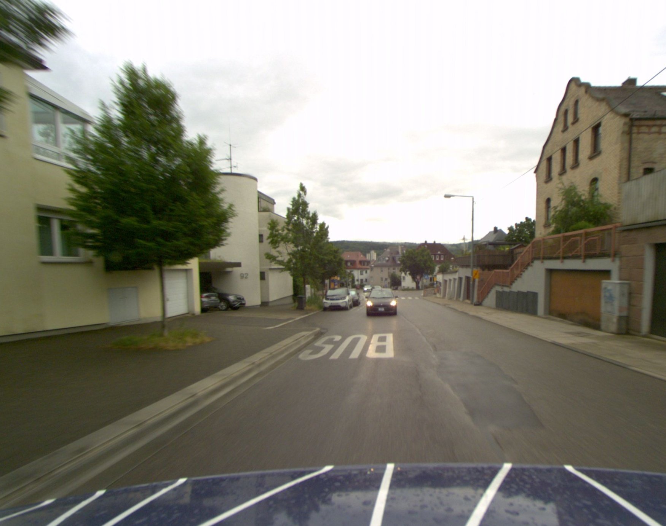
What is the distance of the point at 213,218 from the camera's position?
999 cm

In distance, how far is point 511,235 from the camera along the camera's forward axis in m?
67.5

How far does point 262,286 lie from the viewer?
27.4 metres

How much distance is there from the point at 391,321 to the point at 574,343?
8.21 m

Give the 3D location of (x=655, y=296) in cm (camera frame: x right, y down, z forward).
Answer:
(834, 82, 763)

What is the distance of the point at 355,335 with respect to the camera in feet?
39.9

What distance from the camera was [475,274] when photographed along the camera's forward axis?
24150 millimetres

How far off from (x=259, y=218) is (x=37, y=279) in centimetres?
1750

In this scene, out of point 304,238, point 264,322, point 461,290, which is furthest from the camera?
point 461,290

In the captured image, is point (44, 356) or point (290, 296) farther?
point (290, 296)

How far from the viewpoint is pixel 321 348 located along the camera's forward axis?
9.90m

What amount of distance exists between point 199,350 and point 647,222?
12.2m

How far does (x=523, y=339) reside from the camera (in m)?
9.53

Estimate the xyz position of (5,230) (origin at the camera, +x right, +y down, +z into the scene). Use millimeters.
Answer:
(-7642, -697, 9900)

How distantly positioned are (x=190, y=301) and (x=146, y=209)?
1003 centimetres

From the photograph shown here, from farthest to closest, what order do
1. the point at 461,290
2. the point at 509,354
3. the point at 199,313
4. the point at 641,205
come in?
1. the point at 461,290
2. the point at 199,313
3. the point at 641,205
4. the point at 509,354

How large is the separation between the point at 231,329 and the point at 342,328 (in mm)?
4255

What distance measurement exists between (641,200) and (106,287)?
16310mm

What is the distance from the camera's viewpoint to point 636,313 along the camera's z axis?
26.3 ft

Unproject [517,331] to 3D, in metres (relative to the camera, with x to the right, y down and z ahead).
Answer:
(6.42, 2.37, 10.97)

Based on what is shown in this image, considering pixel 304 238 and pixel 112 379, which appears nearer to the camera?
pixel 112 379

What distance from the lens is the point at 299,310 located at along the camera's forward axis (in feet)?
77.2

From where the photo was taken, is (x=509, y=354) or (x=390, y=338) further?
(x=390, y=338)
